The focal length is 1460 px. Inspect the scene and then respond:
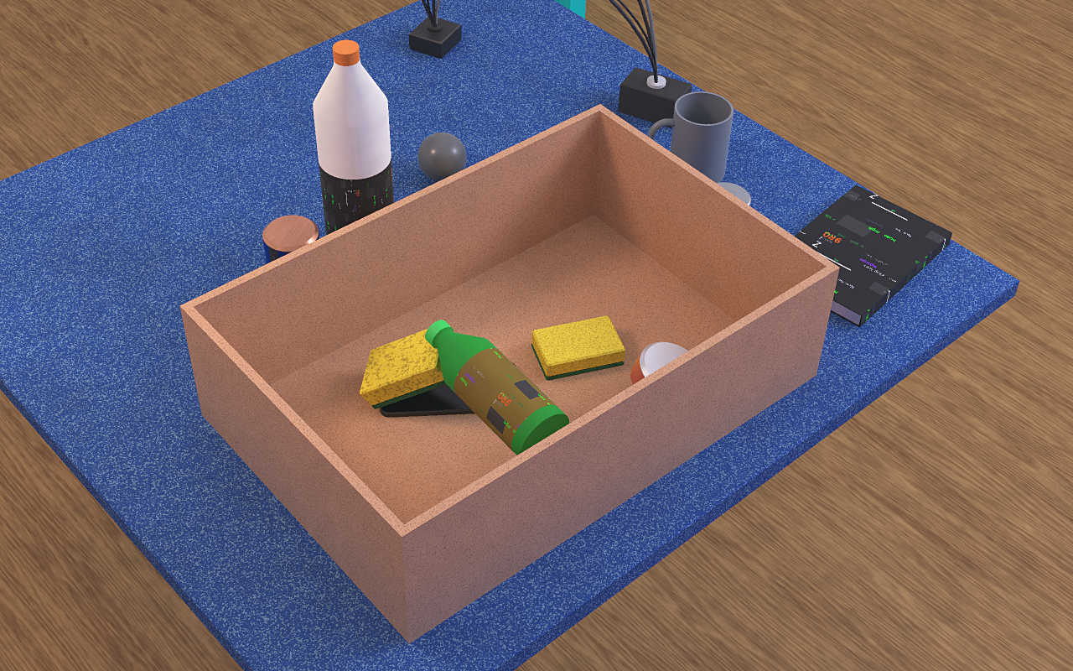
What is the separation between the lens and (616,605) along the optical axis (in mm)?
2629

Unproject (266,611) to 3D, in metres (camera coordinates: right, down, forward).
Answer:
(-0.274, 0.279, 1.483)

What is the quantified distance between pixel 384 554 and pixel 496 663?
0.532ft

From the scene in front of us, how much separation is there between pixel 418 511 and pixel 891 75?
2.683 meters

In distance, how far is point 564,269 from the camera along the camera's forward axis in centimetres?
186.6

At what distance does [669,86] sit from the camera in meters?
2.084

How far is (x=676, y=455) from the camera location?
5.305 ft

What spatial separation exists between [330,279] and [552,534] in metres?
0.400

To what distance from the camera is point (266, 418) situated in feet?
4.911

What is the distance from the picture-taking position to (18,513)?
9.031 feet

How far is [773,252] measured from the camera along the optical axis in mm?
1686

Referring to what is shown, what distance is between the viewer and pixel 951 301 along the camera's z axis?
1.841m

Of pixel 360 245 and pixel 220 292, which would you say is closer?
pixel 220 292

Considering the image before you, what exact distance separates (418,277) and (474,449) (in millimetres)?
252

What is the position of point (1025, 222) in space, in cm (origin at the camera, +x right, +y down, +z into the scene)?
(115.0, -26.5, 343.9)

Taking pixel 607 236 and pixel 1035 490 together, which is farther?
pixel 1035 490

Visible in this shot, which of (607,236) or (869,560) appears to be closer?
(607,236)
